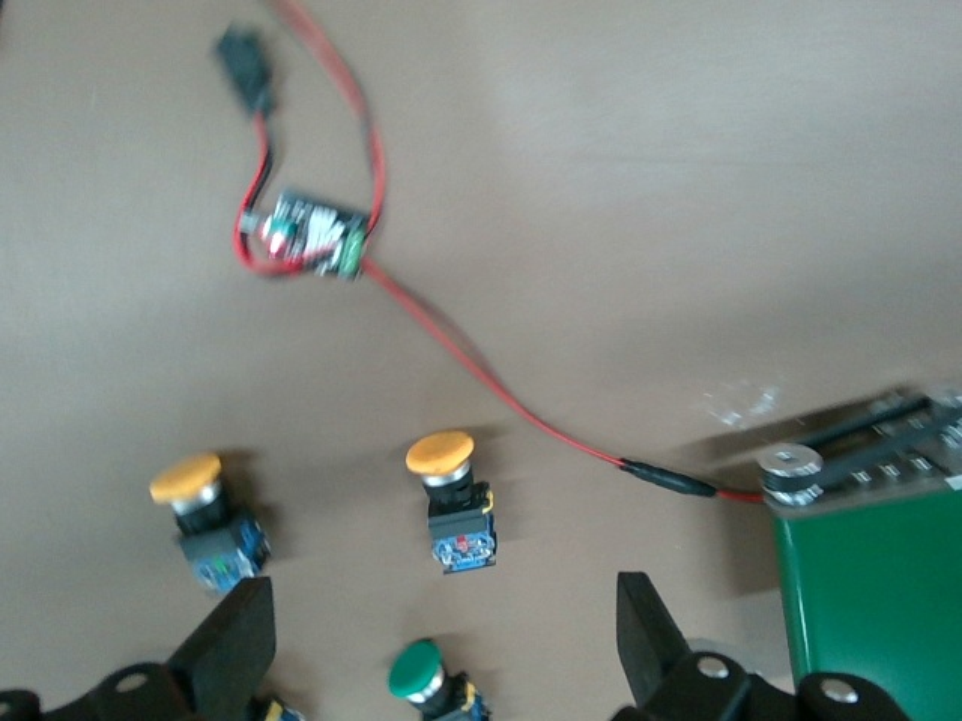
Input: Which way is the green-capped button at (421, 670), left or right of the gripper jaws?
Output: left
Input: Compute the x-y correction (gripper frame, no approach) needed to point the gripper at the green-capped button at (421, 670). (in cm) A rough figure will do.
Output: left: 3 centimeters / down: 15 centimeters
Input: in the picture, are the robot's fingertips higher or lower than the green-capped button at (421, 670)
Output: higher
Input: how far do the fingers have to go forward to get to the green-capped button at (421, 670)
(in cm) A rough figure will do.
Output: 19 centimeters
